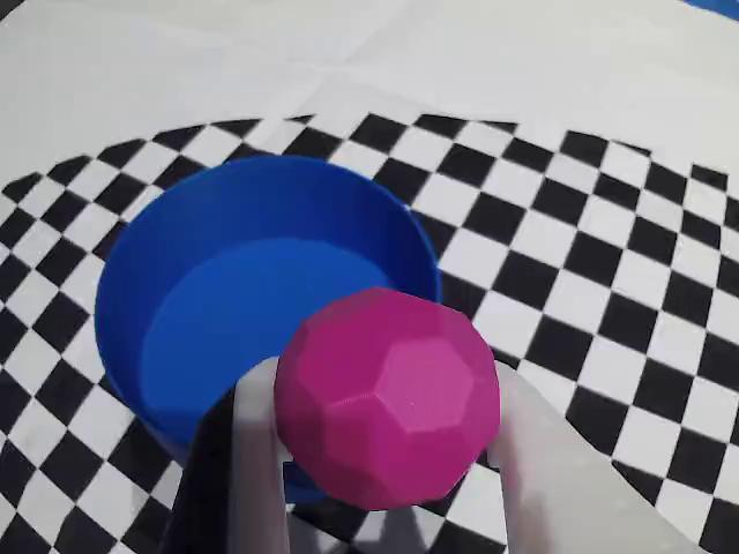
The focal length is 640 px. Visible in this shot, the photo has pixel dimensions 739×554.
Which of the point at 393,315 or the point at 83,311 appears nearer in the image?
the point at 393,315

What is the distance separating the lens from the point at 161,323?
0.207 metres

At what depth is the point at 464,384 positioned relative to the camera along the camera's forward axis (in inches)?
3.65

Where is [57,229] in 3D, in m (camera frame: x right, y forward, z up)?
(-0.153, 0.229, 0.018)

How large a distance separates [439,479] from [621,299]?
14.7 cm

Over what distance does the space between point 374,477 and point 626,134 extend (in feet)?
0.759

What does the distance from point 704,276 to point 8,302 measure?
28.0cm

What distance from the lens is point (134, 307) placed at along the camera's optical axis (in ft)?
0.631

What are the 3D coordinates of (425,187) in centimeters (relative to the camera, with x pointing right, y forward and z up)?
(0.4, 24.7, 3.3)

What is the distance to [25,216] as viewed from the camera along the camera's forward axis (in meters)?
0.233

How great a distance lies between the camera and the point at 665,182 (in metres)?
0.256

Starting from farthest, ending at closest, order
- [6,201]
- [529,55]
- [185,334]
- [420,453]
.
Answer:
[529,55]
[6,201]
[185,334]
[420,453]

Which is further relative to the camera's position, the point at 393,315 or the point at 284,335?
the point at 284,335

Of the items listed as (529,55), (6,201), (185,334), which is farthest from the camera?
(529,55)

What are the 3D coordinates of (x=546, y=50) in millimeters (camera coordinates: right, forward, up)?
(69, 310, 117)

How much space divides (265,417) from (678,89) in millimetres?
285

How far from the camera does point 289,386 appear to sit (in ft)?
0.317

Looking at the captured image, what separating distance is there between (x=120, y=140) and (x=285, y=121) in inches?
3.19

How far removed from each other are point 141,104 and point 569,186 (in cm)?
20.6

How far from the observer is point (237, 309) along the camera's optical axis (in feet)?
0.694

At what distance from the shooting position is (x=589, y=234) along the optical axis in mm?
235

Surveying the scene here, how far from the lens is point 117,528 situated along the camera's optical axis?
161 mm
